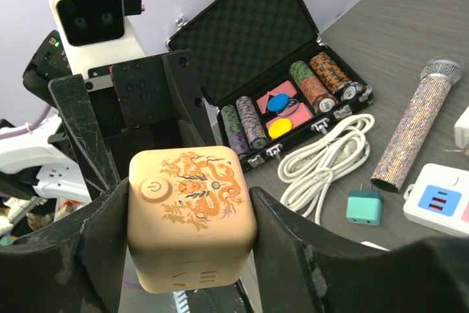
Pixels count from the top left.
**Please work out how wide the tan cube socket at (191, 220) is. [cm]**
It measures about 5.4 centimetres.

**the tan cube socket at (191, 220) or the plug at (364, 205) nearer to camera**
Closer: the tan cube socket

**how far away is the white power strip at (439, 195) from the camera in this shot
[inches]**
The white power strip at (439, 195) sits about 13.7 inches away.

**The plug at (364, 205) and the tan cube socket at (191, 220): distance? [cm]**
That's roughly 37.1 centimetres.

